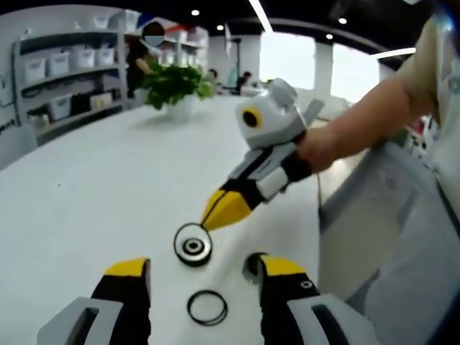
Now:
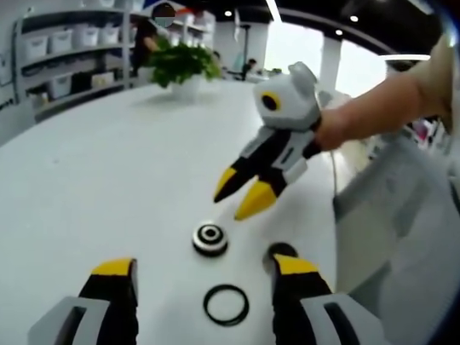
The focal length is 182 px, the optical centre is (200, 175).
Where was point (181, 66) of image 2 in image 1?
[174, 87]
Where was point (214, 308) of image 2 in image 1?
[196, 310]
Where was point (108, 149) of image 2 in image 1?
[107, 172]
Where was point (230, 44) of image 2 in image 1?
[224, 59]
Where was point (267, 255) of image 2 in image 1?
[247, 264]
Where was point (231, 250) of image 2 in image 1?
[213, 259]
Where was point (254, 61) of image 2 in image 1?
[248, 74]
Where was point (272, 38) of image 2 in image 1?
[264, 49]
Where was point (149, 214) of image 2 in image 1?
[142, 230]
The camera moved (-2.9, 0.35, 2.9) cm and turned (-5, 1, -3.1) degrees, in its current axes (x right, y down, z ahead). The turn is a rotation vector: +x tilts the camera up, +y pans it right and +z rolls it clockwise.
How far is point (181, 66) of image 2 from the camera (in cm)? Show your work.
In image 1: (174, 87)
Lens distortion: too large to triangulate
Depth by eye ~ 67.1 cm
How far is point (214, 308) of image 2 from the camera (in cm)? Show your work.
In image 1: (196, 310)
Lens distortion: too large to triangulate
Depth by eye ~ 14.6 cm
